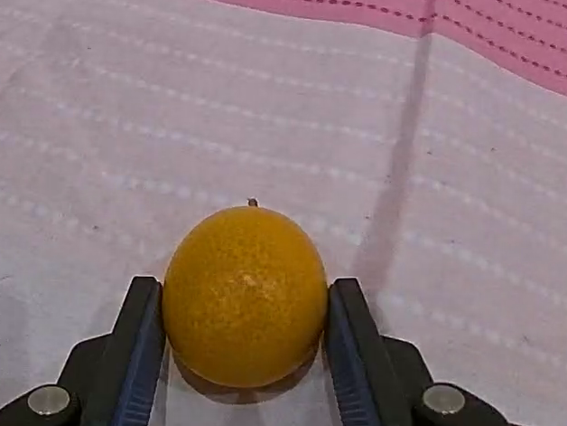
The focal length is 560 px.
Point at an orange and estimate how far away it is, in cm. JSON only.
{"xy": [244, 291], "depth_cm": 10.7}
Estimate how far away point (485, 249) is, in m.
0.144
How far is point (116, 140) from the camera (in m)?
0.172
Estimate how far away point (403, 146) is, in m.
0.170
